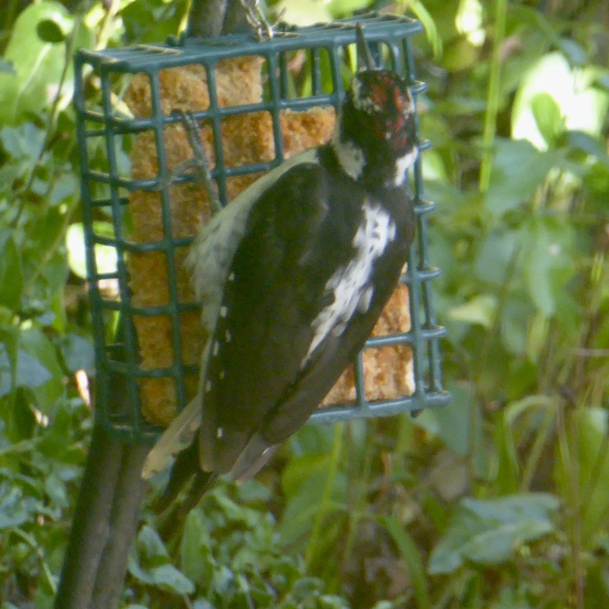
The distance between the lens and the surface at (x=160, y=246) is 573 millimetres.
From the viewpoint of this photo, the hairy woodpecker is 565 millimetres away.
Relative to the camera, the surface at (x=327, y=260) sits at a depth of 566 millimetres.
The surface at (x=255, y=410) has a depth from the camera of 571 millimetres.
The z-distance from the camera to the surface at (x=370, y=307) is 576 millimetres.
